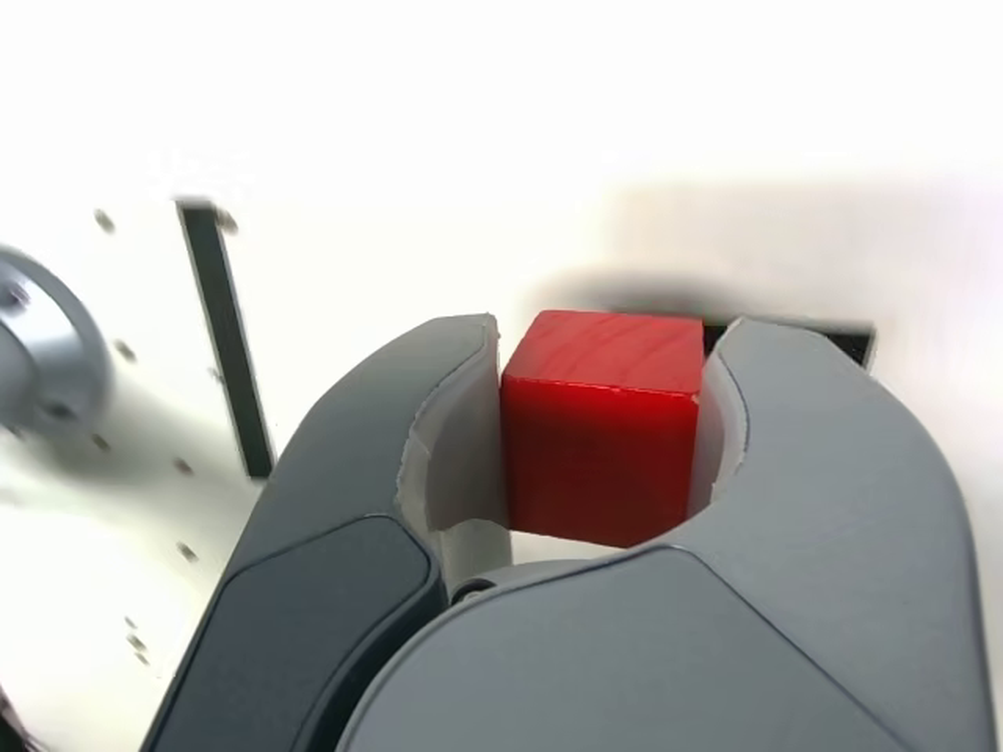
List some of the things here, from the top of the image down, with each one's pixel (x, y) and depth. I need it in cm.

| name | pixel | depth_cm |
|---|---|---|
| black strip | [217, 290] | 28.2 |
| round metal part | [55, 367] | 30.1 |

